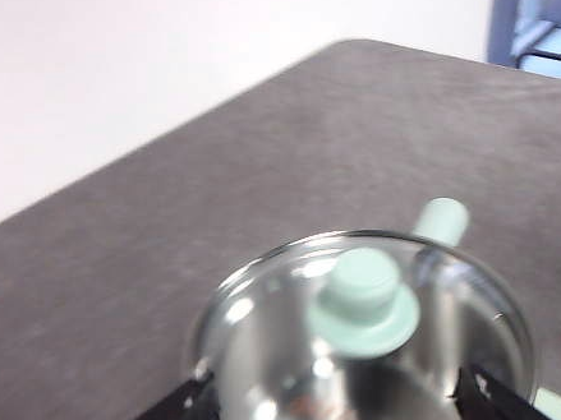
- Out of the surface at (146,406) and the surface at (482,204), which one is the farther away?
- the surface at (482,204)
- Out of the surface at (500,3) and the surface at (211,153), which one is the farther away?
- the surface at (500,3)
- Out of the surface at (197,58) and the surface at (63,255), which one is the farther away?
- the surface at (197,58)
- What's the camera's distance to the surface at (138,141)?
- around 73.4 cm
- Now find how far the surface at (138,141) is from the surface at (500,3).
- around 117.4 cm
